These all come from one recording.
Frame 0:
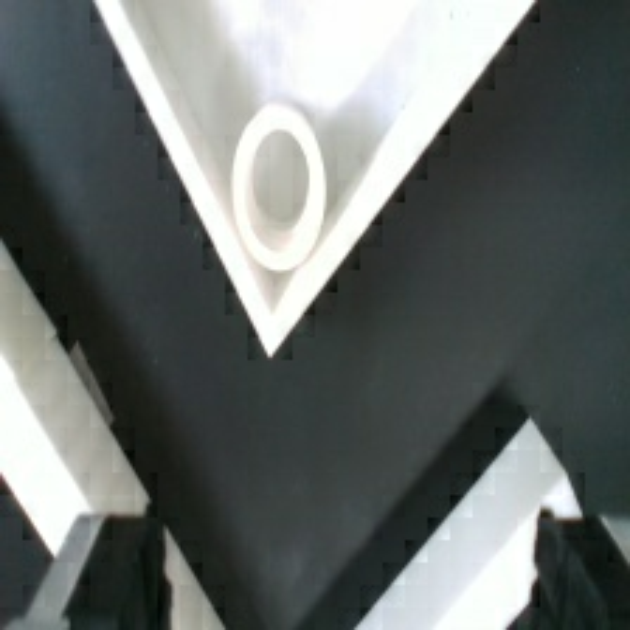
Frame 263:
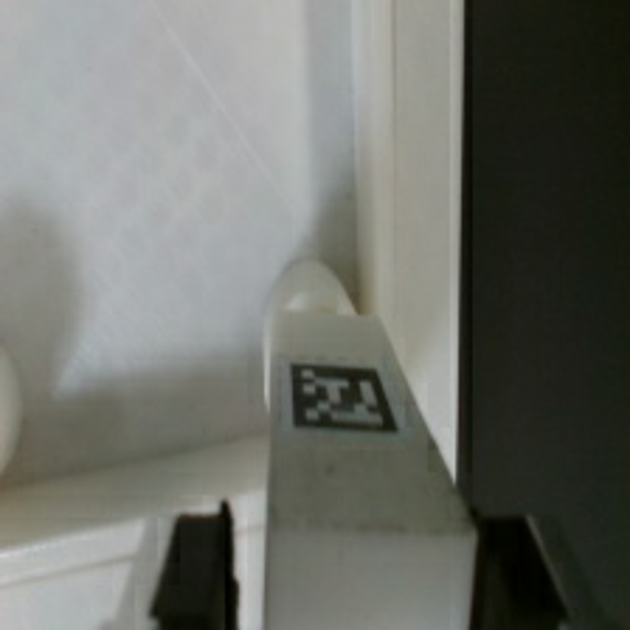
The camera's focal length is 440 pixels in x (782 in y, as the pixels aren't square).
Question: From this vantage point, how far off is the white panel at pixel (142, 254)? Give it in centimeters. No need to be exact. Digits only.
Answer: 15

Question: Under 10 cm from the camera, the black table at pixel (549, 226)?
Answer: Nope.

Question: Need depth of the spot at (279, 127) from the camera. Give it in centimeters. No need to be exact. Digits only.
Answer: 15

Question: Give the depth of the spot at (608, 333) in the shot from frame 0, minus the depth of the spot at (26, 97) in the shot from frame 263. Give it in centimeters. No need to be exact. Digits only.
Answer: 6

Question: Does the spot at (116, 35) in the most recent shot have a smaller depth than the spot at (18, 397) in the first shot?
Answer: Yep.

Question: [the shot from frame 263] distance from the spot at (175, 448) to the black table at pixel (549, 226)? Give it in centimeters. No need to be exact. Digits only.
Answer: 15

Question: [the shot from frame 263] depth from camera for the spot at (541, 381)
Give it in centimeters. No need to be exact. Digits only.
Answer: 18

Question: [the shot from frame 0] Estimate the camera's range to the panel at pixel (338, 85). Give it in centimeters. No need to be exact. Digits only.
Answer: 18

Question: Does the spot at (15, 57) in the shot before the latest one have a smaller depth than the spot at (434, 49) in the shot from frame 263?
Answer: Nope.

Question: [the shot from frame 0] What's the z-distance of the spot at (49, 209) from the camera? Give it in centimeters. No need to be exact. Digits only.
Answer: 18

